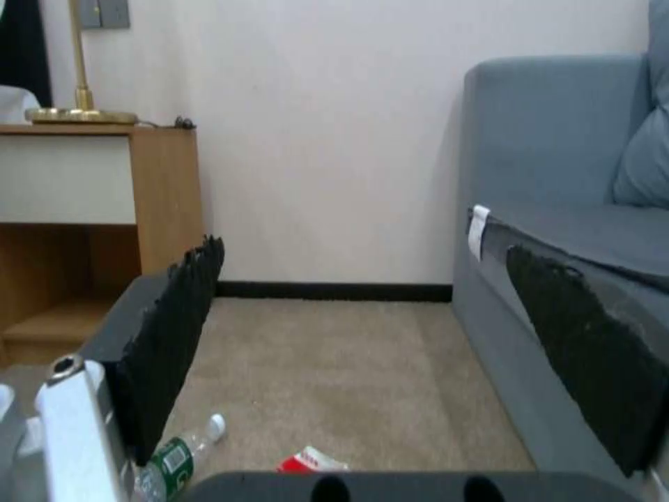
(1) Could you estimate how far the surface at [575, 374] is from the camera?
Solution: 9.0 cm
(2) Report the depth value at the surface at [506, 452].
Solution: 63.1 cm
(3) quick q: the green label at pixel [178, 457] under 90 cm from the cam?
Solution: yes
